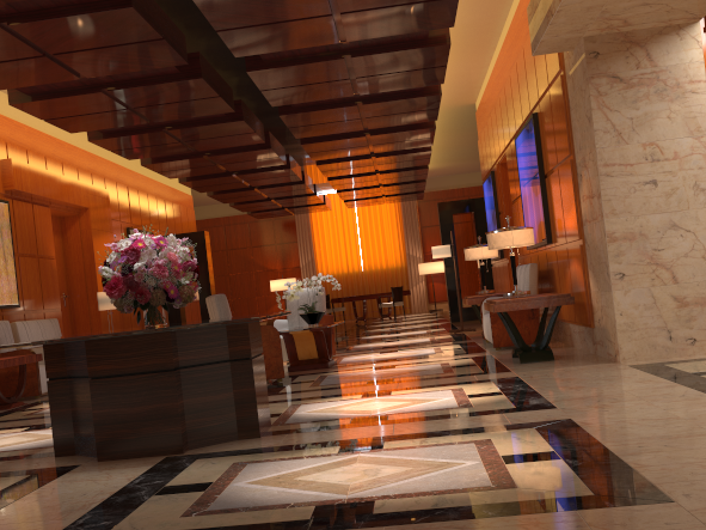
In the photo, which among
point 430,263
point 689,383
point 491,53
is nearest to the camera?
point 689,383

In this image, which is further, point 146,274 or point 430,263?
point 430,263

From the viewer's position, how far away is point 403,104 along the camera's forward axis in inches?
569

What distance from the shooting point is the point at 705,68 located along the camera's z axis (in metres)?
8.99

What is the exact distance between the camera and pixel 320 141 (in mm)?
17003

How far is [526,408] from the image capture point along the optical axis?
21.6 feet

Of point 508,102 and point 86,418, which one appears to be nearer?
point 86,418

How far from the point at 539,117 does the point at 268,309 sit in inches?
896

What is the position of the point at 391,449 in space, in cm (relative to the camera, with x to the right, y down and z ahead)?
(20, 95, 547)

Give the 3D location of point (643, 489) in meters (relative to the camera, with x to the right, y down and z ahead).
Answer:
(1.04, 0.81, 3.88)

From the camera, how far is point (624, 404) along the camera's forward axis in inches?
247

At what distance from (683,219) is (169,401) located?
4898 millimetres

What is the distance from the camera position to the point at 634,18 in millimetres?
8594

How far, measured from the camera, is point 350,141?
17.3 meters

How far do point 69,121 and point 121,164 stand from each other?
8095 mm

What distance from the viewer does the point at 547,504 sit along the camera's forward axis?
149 inches

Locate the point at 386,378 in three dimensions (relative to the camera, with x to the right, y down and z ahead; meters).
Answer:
(0.31, 1.06, 9.87)

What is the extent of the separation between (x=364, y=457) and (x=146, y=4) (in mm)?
5156

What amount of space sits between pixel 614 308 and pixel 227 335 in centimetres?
386

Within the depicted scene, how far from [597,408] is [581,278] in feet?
13.4

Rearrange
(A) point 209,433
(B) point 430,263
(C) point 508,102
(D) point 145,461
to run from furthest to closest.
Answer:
(B) point 430,263 → (C) point 508,102 → (A) point 209,433 → (D) point 145,461

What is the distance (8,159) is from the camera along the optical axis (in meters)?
14.2

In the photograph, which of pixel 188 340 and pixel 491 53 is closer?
pixel 188 340
